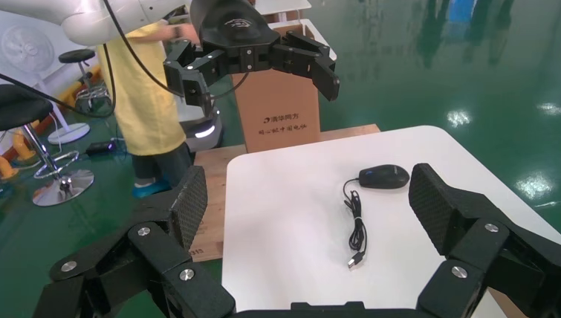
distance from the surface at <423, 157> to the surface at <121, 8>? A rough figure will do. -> 740 mm.
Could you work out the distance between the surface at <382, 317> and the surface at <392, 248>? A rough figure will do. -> 553 mm.
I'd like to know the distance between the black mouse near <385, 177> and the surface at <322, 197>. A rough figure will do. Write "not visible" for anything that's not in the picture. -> 147 mm.
